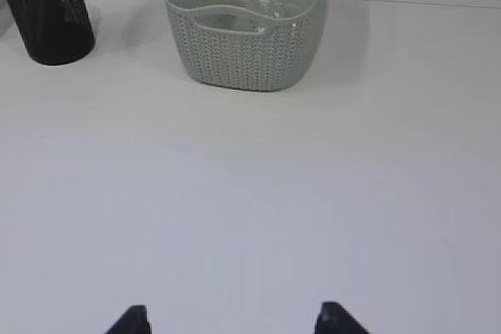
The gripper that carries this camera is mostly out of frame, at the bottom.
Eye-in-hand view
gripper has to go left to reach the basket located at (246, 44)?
no
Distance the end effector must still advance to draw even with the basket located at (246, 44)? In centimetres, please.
39.2 centimetres
